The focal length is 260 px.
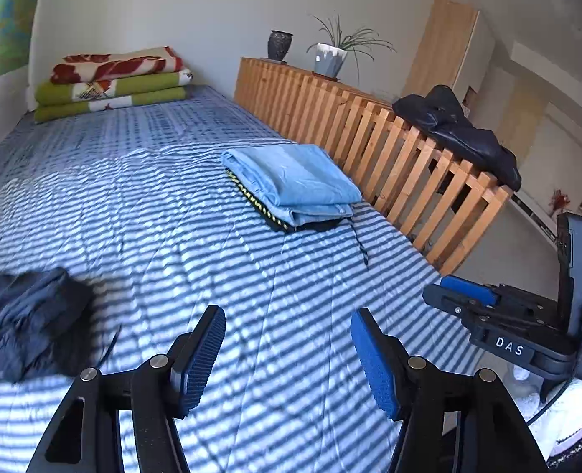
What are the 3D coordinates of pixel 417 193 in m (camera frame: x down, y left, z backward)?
(-0.115, -0.338, -0.627)

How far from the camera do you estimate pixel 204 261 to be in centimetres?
42.6

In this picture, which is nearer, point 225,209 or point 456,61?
point 225,209

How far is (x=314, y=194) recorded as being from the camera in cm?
52.0

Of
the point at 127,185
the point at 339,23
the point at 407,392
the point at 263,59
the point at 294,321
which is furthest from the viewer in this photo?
the point at 339,23

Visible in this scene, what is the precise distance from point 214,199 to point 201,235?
0.12 meters

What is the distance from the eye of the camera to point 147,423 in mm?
50

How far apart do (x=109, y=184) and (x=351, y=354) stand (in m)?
0.64

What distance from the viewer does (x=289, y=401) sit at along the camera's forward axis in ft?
0.93

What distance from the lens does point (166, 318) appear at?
12.96 inches

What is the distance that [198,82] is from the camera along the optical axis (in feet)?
5.11

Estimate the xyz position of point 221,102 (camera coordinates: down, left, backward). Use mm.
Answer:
(-759, 391, -1282)

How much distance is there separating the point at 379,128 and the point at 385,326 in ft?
1.73

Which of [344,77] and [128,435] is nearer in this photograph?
[128,435]

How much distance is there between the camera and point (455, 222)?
0.53m

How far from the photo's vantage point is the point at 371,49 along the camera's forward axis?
2.16m

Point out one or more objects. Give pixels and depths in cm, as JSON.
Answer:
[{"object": "wooden slatted railing", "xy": [392, 154], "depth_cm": 64.5}, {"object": "dark vase", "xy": [279, 44], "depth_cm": 110.3}, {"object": "dark garment", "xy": [454, 128], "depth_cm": 47.7}, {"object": "striped bed", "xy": [120, 208], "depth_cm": 46.5}, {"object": "potted plant", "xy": [331, 57], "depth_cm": 86.6}]

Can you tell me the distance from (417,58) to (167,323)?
12.422ft
